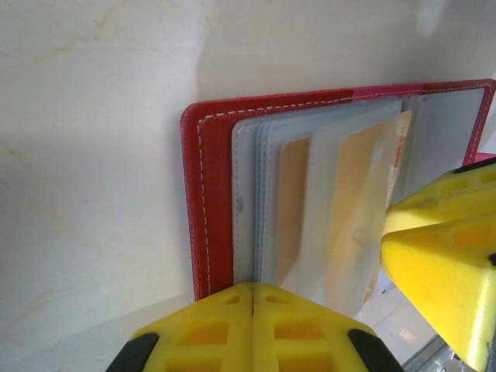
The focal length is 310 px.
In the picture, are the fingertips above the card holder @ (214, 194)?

No.

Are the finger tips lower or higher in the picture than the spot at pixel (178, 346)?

The finger tips are higher in the picture.

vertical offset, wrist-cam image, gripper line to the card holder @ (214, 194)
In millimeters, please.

In the eye-in-hand camera, the up/down gap between the gripper's aim and the card holder @ (214, 194) is 38 mm up.

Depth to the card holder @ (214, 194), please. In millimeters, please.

The card holder @ (214, 194) appears at a camera distance of 74 mm.

